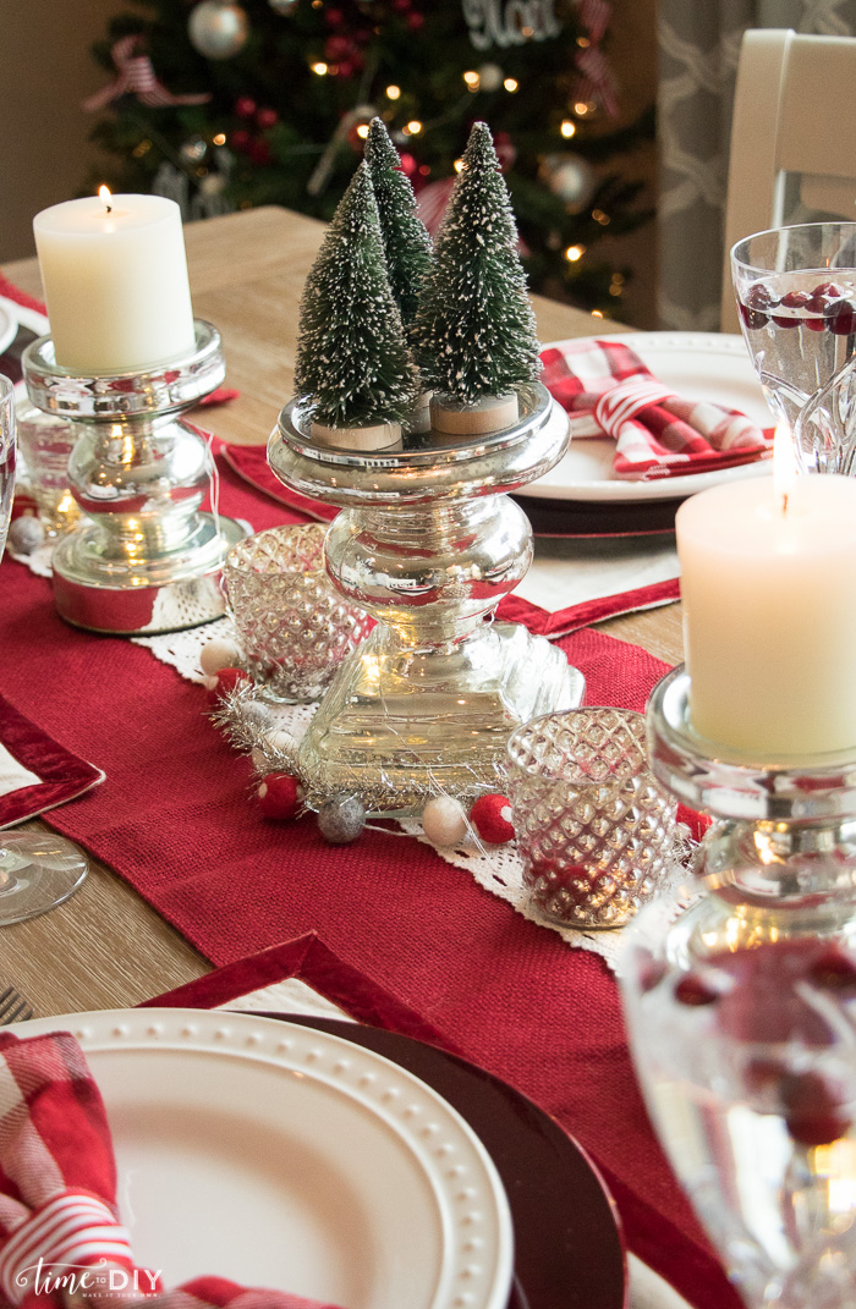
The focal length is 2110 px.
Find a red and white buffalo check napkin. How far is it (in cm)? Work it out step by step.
Location: (646, 416)
Endpoints: (541, 361), (750, 462)
Apparent size = sqrt((750 - 541)**2 + (462 - 361)**2) = 232 px
Real size ~ 11.7 cm
Distance from the camera = focal length * real size / apparent size = 2110 * 11.7 / 232 = 106.4 cm
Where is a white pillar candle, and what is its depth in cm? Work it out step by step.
Location: (115, 281)
Endpoints: (105, 188), (131, 370)
Apparent size = sqrt((131 - 105)**2 + (370 - 188)**2) = 184 px
Real size ~ 8.4 cm
Distance from the camera = focal length * real size / apparent size = 2110 * 8.4 / 184 = 96.3 cm
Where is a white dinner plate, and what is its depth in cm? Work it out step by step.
Location: (691, 381)
Endpoints: (542, 499), (746, 350)
Apparent size = sqrt((746 - 542)**2 + (499 - 350)**2) = 253 px
Real size ~ 13.7 cm
Distance from the camera = focal length * real size / apparent size = 2110 * 13.7 / 253 = 114.3 cm
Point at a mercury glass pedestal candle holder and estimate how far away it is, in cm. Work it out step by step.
Location: (429, 605)
Endpoints: (417, 809), (433, 432)
Apparent size = sqrt((433 - 417)**2 + (809 - 432)**2) = 377 px
Real size ~ 15.1 cm
Distance from the camera = focal length * real size / apparent size = 2110 * 15.1 / 377 = 84.5 cm
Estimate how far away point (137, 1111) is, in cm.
66.8
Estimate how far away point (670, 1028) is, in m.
0.537
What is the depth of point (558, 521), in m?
1.017
